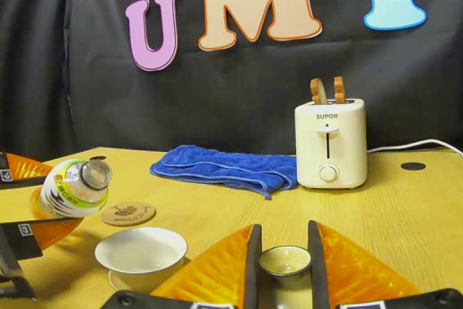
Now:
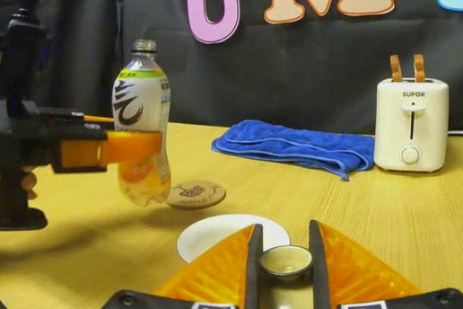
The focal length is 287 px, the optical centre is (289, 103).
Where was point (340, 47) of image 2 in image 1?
[271, 71]
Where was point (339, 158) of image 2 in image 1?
[262, 179]
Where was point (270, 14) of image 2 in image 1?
[204, 42]
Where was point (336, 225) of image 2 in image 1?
hidden
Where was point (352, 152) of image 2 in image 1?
[275, 172]
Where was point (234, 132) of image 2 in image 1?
[170, 157]
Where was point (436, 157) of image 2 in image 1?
[355, 174]
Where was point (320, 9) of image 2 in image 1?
[251, 35]
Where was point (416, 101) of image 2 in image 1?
[330, 123]
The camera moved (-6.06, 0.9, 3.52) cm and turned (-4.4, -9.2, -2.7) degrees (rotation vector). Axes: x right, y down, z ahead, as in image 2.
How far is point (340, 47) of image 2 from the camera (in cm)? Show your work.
Same point in image 1: (271, 71)
Lens distortion: too large to triangulate
Estimated depth ~ 80.1 cm
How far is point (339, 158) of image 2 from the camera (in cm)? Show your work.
Same point in image 1: (262, 179)
Lens distortion: too large to triangulate
Estimated depth ~ 50.2 cm
